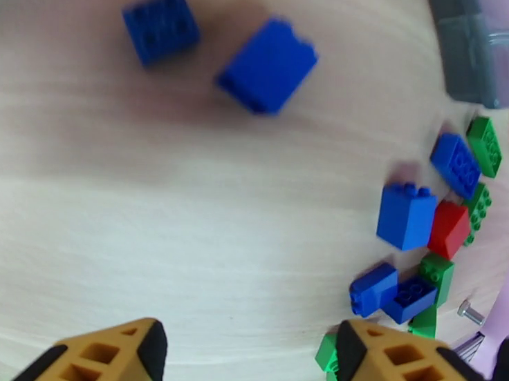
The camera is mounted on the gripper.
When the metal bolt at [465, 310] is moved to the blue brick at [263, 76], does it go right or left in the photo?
left
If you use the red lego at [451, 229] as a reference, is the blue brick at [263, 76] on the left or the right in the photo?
left
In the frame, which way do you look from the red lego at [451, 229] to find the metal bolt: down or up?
down
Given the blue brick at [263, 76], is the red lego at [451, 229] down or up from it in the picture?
down
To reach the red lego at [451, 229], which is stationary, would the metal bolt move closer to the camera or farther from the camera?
closer
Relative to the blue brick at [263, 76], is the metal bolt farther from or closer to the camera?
farther
